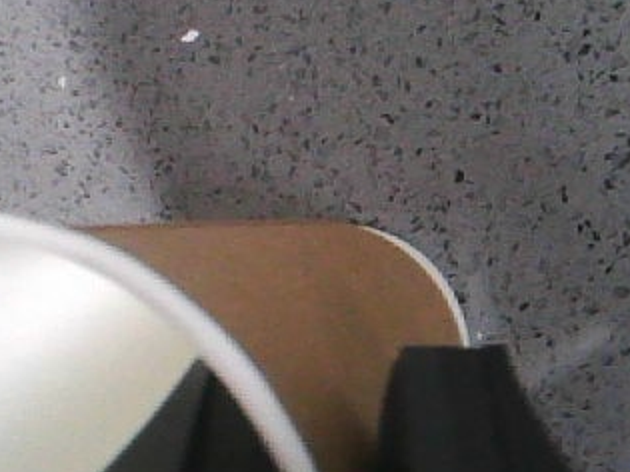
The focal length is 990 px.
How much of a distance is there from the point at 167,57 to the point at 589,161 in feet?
0.362

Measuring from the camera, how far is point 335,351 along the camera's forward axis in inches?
4.32

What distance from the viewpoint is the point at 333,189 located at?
0.779 feet

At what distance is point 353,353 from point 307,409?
0.027 meters

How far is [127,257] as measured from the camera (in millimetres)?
93

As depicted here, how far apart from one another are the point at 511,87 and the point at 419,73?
0.072 ft

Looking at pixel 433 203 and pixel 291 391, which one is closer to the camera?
pixel 291 391

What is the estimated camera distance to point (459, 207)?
225 mm

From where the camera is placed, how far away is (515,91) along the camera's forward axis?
218 millimetres

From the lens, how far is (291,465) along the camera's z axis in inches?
3.26

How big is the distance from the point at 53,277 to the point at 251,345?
7.3 centimetres

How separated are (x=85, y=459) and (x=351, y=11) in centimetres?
12.1

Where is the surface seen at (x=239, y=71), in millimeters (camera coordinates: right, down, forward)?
(-19, -41, 246)

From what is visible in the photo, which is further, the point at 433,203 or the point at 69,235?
the point at 433,203

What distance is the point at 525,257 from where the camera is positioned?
22.1cm

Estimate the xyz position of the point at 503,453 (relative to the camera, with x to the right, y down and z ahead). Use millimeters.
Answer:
(16, 19, 87)

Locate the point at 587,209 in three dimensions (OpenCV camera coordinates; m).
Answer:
(0.059, -0.006, 0.214)

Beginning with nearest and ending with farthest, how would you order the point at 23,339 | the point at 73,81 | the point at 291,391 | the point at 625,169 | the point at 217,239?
the point at 291,391 < the point at 217,239 < the point at 23,339 < the point at 625,169 < the point at 73,81

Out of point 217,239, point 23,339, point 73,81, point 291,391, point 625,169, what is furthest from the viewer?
point 73,81

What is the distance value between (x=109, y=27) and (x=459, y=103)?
99 millimetres

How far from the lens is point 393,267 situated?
0.606ft

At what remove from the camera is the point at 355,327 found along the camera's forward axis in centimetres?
12.6

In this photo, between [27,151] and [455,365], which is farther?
[27,151]
